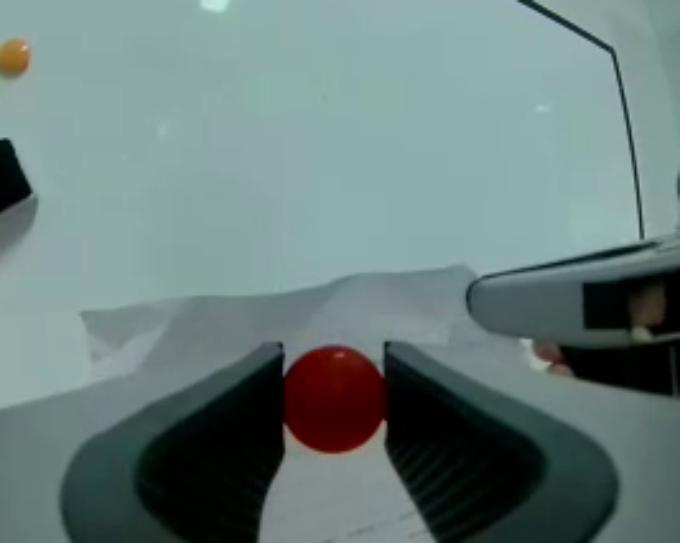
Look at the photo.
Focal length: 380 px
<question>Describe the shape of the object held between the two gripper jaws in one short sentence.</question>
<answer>The object between the jaws is round like a ball.</answer>
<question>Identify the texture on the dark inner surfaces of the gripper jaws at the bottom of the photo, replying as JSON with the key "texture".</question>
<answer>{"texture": "ridged"}</answer>
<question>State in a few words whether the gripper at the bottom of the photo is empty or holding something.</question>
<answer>Holding something</answer>
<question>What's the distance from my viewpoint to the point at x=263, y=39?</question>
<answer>I'd say 33.1 cm.</answer>
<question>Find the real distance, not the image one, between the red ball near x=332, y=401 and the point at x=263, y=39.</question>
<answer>Just about 35.7 cm.</answer>
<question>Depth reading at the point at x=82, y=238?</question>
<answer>28.1 cm or so.</answer>
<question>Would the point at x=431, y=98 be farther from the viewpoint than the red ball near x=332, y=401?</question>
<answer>yes</answer>
